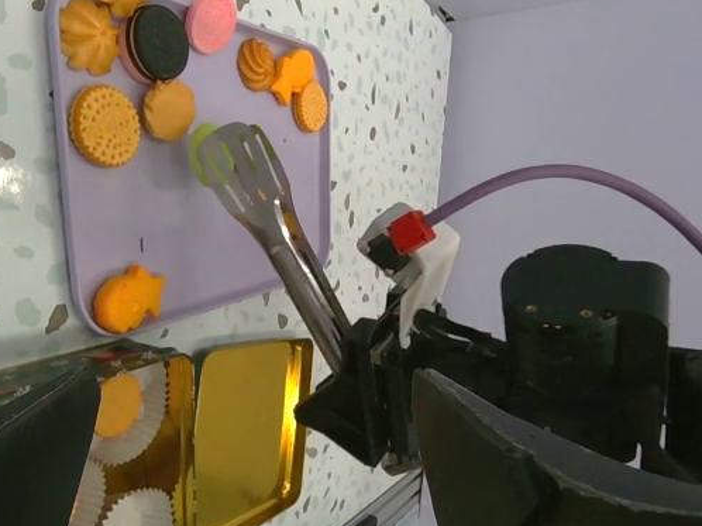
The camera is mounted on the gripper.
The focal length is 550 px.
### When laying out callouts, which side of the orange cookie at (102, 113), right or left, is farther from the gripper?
Left.

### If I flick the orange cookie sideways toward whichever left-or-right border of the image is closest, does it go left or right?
Left.

